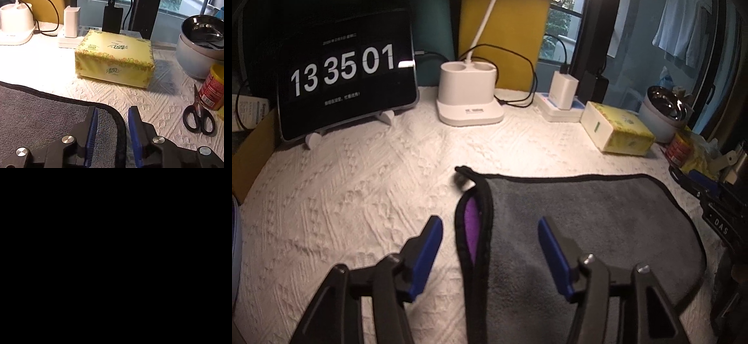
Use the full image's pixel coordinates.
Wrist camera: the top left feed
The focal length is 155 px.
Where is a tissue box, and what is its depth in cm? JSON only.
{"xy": [115, 58], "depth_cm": 22.3}
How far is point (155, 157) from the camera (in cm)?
7.0
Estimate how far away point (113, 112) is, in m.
0.20
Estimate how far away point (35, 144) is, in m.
0.14
